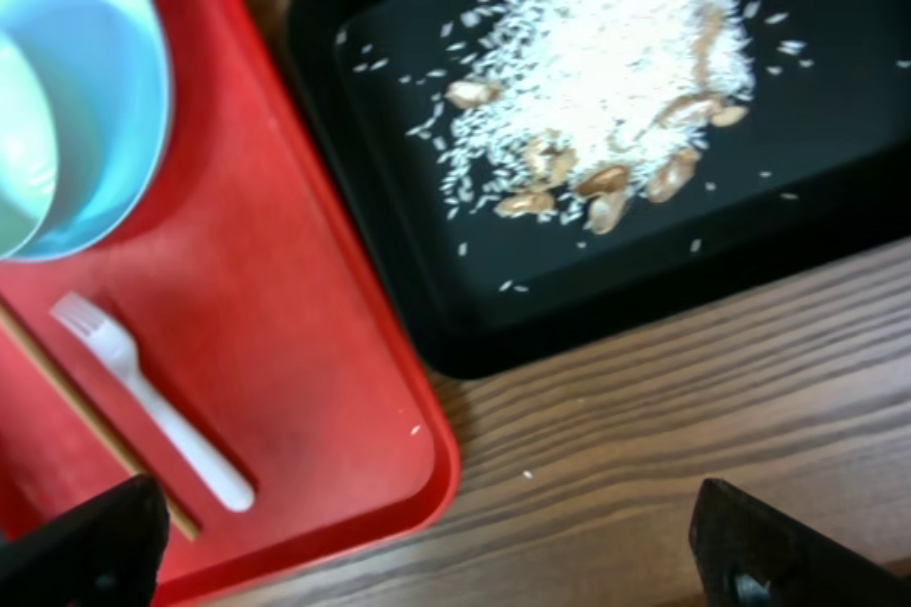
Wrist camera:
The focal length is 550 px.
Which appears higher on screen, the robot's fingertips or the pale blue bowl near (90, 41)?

The pale blue bowl near (90, 41).

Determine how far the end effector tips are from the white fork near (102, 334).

28.7 cm.

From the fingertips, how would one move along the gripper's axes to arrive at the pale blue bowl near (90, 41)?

17.0 cm left, 7.7 cm up, 22.7 cm forward.

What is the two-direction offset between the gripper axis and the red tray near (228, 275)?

11.0 cm left, 4.0 cm down.

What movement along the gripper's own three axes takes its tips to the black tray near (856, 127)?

18.8 cm right, 4.2 cm up, 18.0 cm forward.

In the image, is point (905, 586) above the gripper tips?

No.

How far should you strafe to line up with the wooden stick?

25.5 cm left.

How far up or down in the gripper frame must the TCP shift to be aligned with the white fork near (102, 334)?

7.5 cm down.

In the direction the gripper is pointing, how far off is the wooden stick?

21.5 cm.

